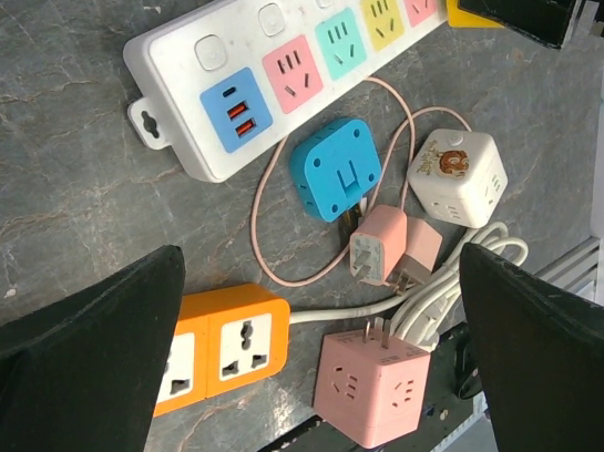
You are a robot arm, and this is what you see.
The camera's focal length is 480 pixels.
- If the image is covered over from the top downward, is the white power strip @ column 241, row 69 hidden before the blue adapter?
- yes
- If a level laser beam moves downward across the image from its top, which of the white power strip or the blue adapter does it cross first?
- the white power strip
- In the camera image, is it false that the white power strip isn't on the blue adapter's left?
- yes
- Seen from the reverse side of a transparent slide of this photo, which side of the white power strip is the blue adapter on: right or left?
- left
